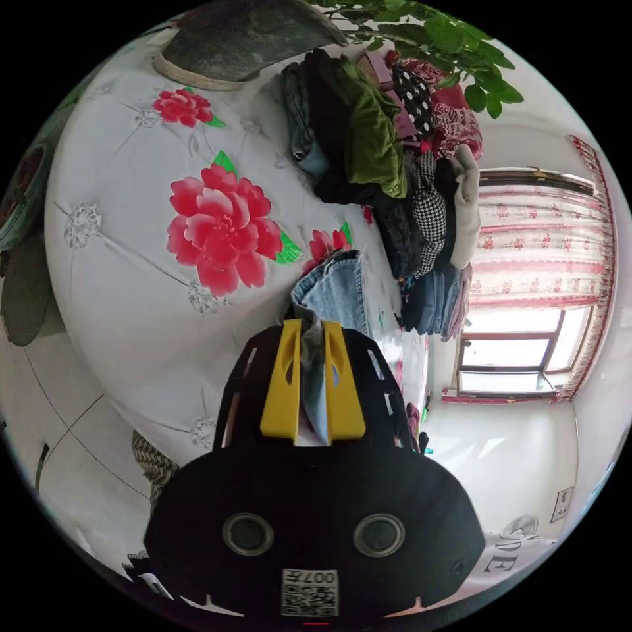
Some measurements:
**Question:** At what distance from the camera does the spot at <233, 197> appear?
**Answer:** 153 millimeters

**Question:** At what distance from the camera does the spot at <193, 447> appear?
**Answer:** 115 millimeters

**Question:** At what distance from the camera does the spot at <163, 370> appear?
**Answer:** 106 millimeters

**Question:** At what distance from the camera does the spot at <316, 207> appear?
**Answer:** 263 millimeters

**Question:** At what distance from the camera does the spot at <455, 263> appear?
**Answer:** 534 millimeters

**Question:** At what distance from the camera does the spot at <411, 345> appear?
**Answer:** 958 millimeters

